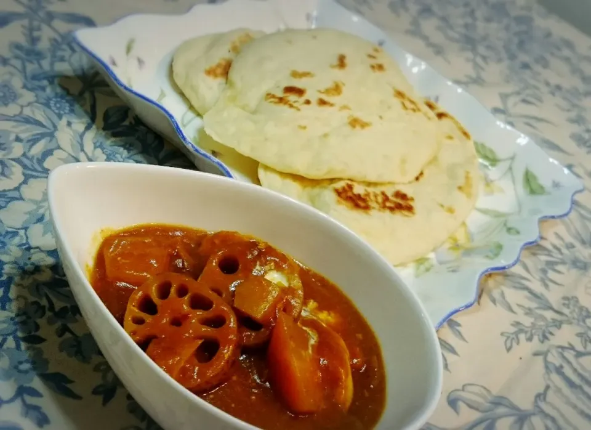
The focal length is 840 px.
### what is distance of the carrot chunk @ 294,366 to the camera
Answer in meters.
About 0.332 m.

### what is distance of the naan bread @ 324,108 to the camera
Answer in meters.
About 0.508 m.

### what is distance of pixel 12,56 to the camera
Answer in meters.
About 0.539 m.

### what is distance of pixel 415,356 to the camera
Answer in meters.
About 0.353 m.

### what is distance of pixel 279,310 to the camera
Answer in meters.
About 0.352 m.

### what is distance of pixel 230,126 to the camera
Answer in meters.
About 0.484 m.

